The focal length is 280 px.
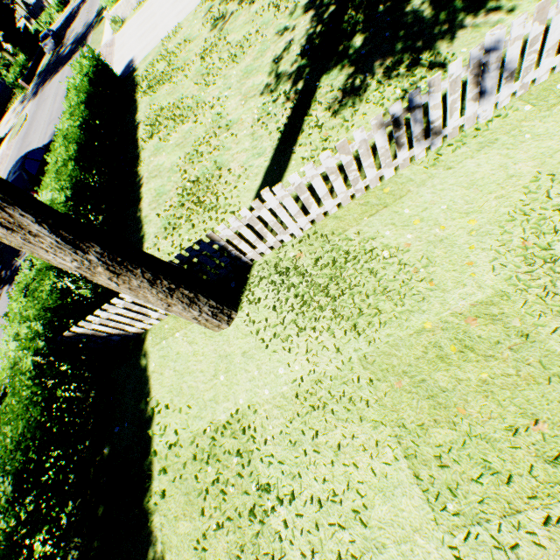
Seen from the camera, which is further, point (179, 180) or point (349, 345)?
point (179, 180)

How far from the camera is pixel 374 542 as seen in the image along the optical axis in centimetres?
317

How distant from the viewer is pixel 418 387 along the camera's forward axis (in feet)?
11.6

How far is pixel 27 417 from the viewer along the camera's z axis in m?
4.76

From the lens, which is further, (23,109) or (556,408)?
(23,109)

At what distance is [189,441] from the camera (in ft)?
15.8

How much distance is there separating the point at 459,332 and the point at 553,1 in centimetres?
598

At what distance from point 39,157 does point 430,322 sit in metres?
17.1

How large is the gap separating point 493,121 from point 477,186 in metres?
1.24

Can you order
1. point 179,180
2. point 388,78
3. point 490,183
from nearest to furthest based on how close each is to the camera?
point 490,183, point 388,78, point 179,180

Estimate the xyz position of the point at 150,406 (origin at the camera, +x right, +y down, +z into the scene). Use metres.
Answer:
(-2.55, 2.49, 5.52)

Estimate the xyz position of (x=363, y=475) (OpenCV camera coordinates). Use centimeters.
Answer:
(103, 242, 346)

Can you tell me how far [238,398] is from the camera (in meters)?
4.68

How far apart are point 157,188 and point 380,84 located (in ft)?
22.2

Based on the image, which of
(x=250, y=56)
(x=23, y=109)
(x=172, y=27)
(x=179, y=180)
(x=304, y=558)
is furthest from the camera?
(x=23, y=109)

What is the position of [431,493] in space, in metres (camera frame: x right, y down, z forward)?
(1.68, 2.36, 3.10)

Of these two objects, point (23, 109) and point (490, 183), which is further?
point (23, 109)

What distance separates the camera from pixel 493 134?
433cm

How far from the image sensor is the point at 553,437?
9.29 ft

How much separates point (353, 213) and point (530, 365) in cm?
320

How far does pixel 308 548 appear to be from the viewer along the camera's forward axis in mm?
3414

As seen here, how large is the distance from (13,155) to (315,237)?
1158 inches

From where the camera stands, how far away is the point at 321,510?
11.6 feet
